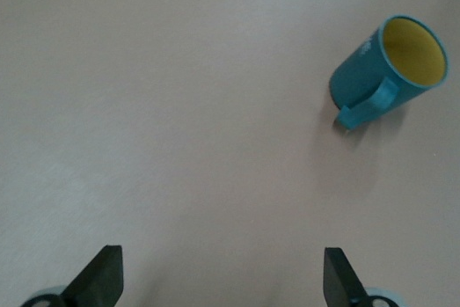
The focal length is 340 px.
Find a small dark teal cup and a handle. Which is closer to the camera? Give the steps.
Small dark teal cup: pixel (402, 62), depth ≈ 36.6 cm
Handle: pixel (372, 107), depth ≈ 31.3 cm
Depths: 31.3 < 36.6
Closer to the camera: handle
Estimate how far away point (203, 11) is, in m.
0.38
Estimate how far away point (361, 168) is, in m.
0.37
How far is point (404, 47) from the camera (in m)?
0.36
